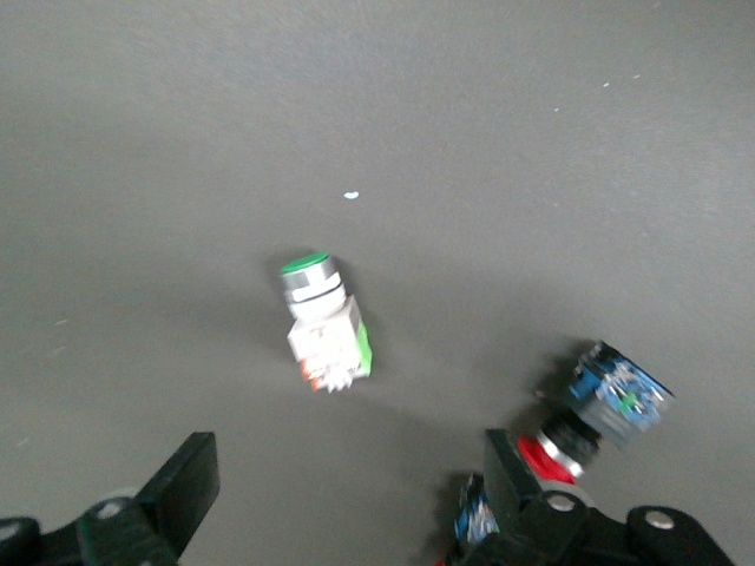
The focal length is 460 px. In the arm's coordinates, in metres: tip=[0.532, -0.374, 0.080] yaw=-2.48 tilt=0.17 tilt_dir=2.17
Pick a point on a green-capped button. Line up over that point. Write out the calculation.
Green-capped button: at (325, 326)
Where the gripper would land: (361, 382)
Gap right in the picture ≈ -0.016 m
Gap up in the picture ≈ 0.031 m
Picture right, in the arm's axes = (cos(yaw), sin(yaw)) = (cos(-2.48), sin(-2.48)) = (-0.789, -0.614)
Picture up, in the arm's axes = (-sin(yaw), cos(yaw)) = (0.614, -0.789)
Move = gap right · picture right + gap up · picture up = -0.016 · (-0.789, -0.614) + 0.031 · (0.614, -0.789) = (0.032, -0.015) m
New position = tip + move = (0.532, -0.374) + (0.032, -0.015) = (0.564, -0.389) m
Distance to move = √(0.032² + (-0.015)²) = 0.035 m
Lined up before moving (within 0.02 m)? 0.035 ≥ 0.02, so no
